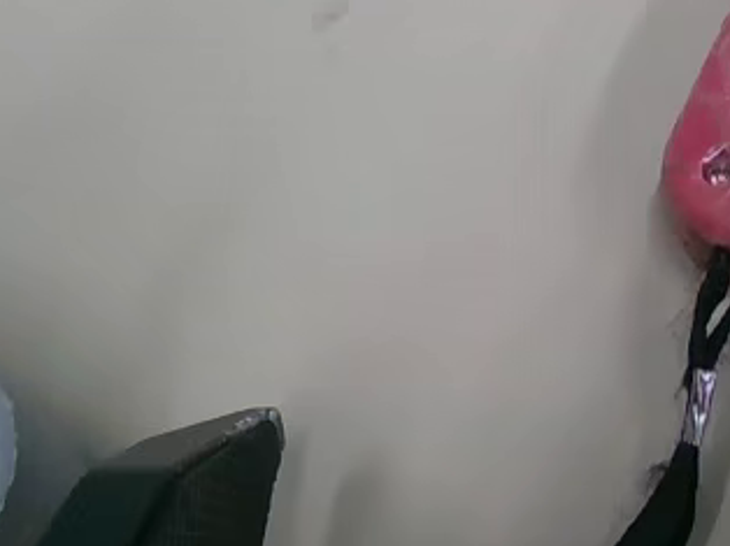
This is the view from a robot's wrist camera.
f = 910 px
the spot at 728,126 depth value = 0.10 meters
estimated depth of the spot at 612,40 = 0.13 meters
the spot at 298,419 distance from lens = 0.12 meters
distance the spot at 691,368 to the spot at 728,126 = 0.03 meters
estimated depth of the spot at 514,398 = 0.11 meters
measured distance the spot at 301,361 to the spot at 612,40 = 0.06 meters
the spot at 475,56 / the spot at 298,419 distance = 0.06 meters
